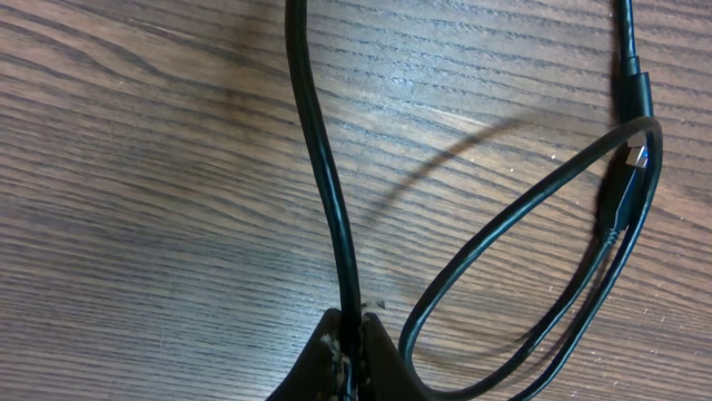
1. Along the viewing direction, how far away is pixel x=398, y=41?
approximately 5.3 inches
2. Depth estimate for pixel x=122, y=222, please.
approximately 5.5 inches
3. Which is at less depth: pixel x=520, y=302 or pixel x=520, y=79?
pixel x=520, y=79
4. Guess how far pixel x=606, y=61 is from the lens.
approximately 5.8 inches
